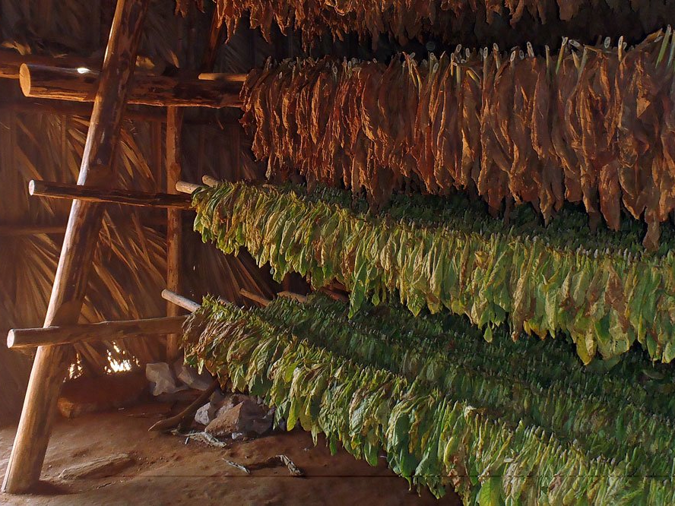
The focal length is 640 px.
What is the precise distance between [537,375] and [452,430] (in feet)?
1.83

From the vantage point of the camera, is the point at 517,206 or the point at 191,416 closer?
the point at 517,206

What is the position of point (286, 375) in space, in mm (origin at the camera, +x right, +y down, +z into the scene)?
(-224, 543, 2811)

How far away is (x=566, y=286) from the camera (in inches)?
66.7

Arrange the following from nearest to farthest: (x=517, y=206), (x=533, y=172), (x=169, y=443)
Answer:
(x=533, y=172)
(x=517, y=206)
(x=169, y=443)

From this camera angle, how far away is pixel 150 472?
3.96 m

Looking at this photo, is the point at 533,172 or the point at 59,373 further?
the point at 59,373

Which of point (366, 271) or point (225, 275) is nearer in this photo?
point (366, 271)

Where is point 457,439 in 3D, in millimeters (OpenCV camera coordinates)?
(394, 614, 2097)

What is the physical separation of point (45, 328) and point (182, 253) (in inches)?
75.8

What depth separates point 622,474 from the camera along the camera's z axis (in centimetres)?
173

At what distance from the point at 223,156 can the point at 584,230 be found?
12.6ft

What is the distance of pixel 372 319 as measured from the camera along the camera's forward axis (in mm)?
3206

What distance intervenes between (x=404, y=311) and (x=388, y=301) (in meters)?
0.10

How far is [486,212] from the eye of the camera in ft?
8.58

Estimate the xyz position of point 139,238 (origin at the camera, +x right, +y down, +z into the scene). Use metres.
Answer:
(-1.62, -0.12, 5.20)

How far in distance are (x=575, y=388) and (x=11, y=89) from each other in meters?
4.26

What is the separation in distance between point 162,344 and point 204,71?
90.3 inches

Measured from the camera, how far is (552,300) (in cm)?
171

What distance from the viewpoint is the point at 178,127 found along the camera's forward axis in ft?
16.4

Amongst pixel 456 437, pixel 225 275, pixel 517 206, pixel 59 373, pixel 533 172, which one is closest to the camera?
pixel 533 172

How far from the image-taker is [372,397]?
2421 millimetres

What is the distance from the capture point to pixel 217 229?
10.4ft
